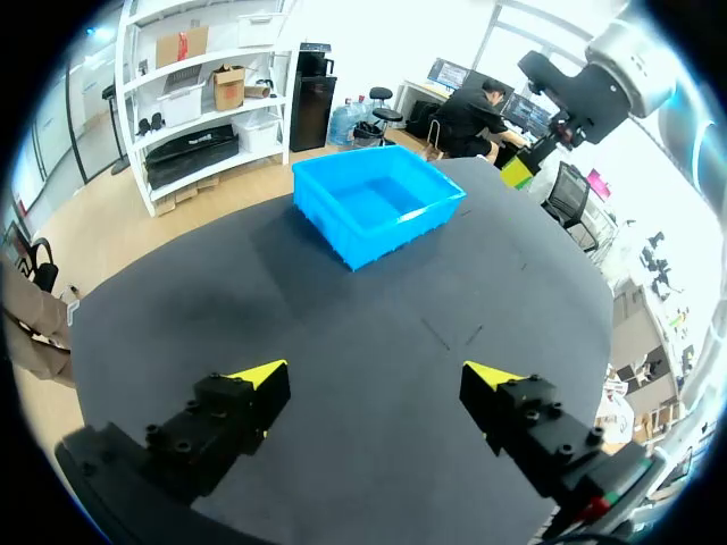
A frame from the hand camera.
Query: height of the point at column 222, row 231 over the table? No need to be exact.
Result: Approximately 0.00 meters.
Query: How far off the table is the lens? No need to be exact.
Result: Approximately 0.24 meters.
